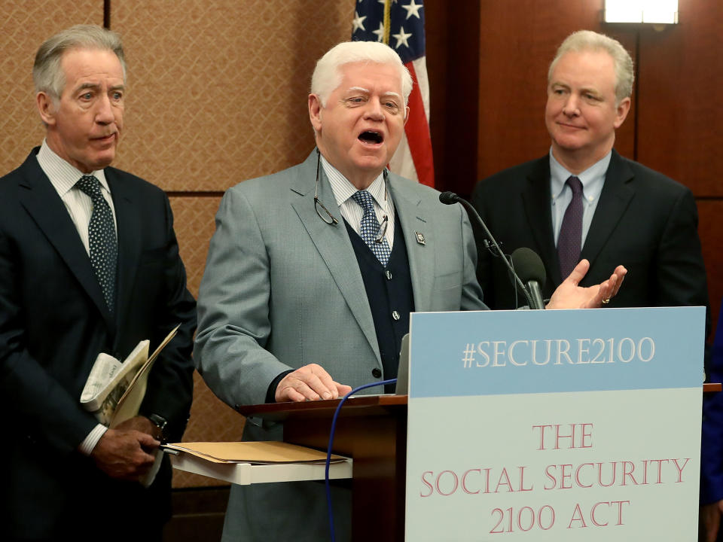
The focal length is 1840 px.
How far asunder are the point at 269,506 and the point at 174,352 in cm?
164

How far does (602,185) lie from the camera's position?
6.35 meters

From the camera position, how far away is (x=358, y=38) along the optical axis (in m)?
7.83

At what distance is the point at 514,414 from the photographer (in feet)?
9.68

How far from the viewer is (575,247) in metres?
6.14

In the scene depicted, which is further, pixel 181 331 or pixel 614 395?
pixel 181 331

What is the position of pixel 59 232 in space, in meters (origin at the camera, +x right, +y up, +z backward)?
(-0.84, 0.11, -5.10)

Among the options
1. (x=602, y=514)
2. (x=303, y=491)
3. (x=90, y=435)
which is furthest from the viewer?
(x=90, y=435)

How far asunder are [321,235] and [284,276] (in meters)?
0.16

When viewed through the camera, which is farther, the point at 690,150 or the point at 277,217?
the point at 690,150

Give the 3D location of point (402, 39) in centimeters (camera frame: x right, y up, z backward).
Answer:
(17, 98, -779)

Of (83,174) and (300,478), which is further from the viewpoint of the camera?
(83,174)

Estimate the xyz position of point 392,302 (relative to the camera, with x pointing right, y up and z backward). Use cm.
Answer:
(7, -8, -445)

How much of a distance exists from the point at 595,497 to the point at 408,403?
406mm

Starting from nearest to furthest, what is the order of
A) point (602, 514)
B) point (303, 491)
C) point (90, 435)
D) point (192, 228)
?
point (602, 514) < point (303, 491) < point (90, 435) < point (192, 228)

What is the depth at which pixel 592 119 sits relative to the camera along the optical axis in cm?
630

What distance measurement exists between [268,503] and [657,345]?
3.96 feet

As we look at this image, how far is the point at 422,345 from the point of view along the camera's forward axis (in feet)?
9.27

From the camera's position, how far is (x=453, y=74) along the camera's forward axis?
895cm

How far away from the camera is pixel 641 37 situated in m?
8.47

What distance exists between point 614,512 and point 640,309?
0.36 metres

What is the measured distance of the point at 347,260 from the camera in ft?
14.3

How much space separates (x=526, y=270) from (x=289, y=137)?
14.8 ft
